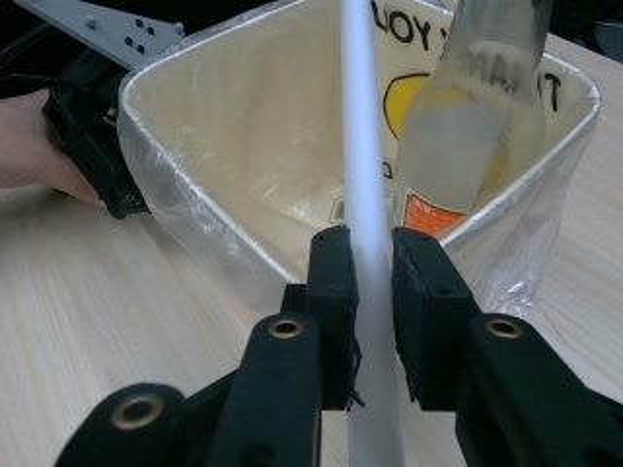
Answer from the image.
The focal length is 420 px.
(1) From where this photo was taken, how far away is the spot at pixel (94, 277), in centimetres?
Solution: 30.2 centimetres
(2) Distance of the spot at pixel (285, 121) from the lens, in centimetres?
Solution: 25.9 centimetres
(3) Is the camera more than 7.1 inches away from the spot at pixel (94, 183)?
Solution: Yes
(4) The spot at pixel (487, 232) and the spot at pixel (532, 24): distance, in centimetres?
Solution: 7.4 centimetres
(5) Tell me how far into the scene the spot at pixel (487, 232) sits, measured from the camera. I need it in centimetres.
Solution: 13.1 centimetres
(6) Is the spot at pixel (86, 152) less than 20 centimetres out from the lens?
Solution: No
